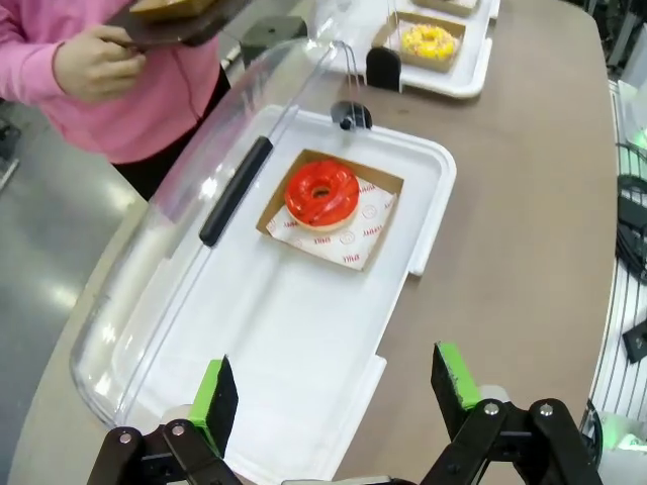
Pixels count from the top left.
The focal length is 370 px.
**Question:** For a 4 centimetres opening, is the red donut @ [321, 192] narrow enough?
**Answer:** Nope.

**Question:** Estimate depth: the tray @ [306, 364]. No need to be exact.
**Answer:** Estimated at 39 centimetres.

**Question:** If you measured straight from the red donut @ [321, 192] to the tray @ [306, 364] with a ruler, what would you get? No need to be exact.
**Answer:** That's roughly 21 centimetres.

